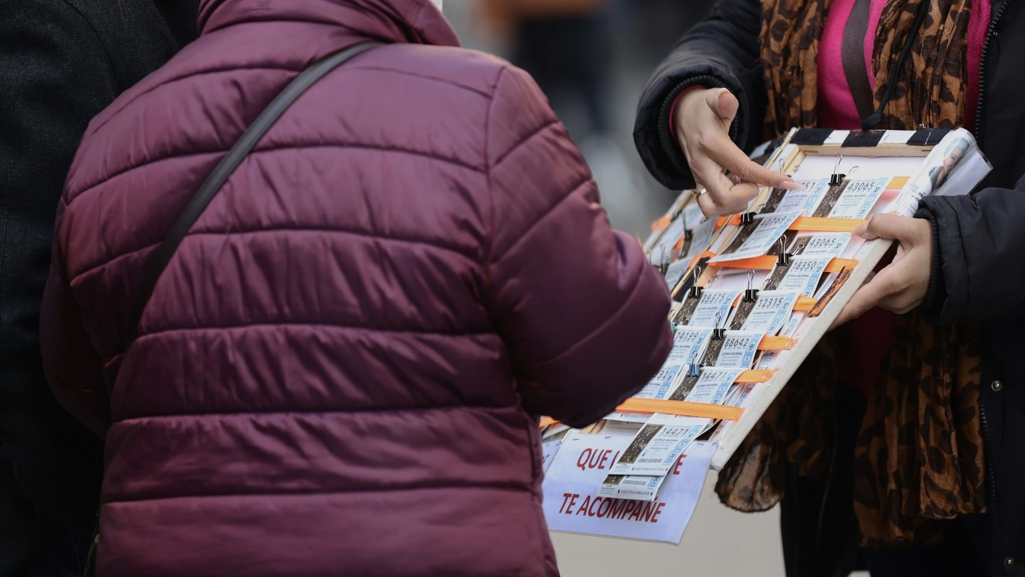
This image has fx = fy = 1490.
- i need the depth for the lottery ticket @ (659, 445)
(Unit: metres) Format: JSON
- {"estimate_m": 1.609}
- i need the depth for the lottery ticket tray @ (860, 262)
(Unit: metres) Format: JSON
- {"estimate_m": 1.637}
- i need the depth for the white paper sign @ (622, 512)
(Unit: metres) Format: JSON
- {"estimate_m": 1.599}
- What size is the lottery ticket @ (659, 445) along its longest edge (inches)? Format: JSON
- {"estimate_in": 4.7}
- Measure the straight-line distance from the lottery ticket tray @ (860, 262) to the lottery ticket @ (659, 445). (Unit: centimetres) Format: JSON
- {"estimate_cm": 30.0}
